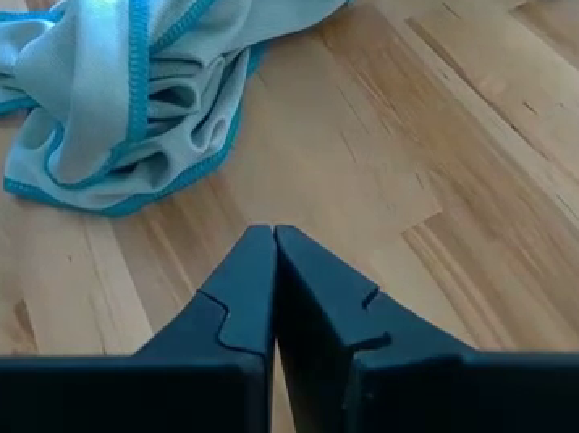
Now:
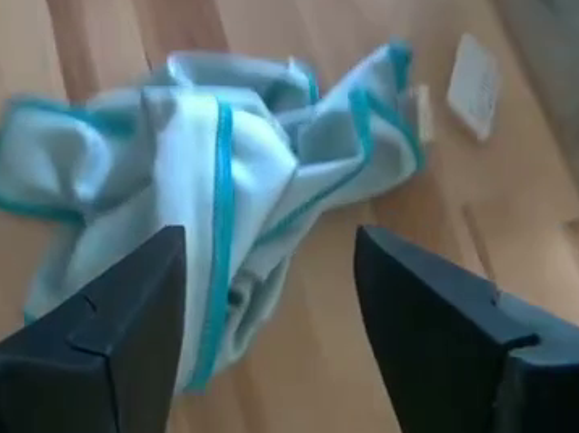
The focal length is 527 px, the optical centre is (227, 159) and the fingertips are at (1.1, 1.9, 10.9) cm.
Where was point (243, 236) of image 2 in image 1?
[156, 5]
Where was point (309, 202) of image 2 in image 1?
out of view
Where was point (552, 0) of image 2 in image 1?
out of view
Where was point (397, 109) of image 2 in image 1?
out of view
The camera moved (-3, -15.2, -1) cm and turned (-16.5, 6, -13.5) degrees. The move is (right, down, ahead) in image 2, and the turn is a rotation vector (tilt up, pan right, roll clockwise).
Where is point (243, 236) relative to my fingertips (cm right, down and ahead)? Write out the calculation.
Same point in image 1: (156, 5)
Lens distortion: small
With the camera's turn undone = (156, 5) rotated by (16.5, -6, 13.5) degrees = (149, -206)
Disparity in y = -206 - 236 = -442 px
Pixels from centre = -206 - 159 = -365 px
Depth = (focal length · move down - pixels from centre · move ahead) / disparity = (527 · (-15.2) - (-365) · (-1)) / (-442) = (-8010.4 - 365) / (-442) = -8375.4 / (-442) = 18.9 cm
Right of the camera = (x - centre x) · depth / focal length = (243 - 227) · 18.9 / 527 = 0.6 cm
Down from the camera = (y - centre y) · depth / focal length = (236 - 159) · 18.9 / 527 = 2.8 cm
Offset = (right, down, depth) - fingertips = (0.6, 2.8, 18.9) - (1.1, 1.9, 10.9) = (-0.5, 0.9, 8.0) cm
Would the fingertips close on that exact spot? no
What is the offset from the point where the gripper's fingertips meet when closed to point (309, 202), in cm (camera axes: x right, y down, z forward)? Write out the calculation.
Same point in image 1: out of view, so can't triangulate
Depth ≈ 20.0 cm
Right of the camera = (x - centre x) · depth / focal length = (309 - 227) · 20.0 / 527 = 3.1 cm
Down from the camera = (y - centre y) · depth / focal length = (202 - 159) · 20.0 / 527 = 1.6 cm
Offset = (right, down, depth) - fingertips = (3.1, 1.6, 20.0) - (1.1, 1.9, 10.9) = (2.0, -0.3, 9.1) cm
Would the fingertips close on that exact spot? no
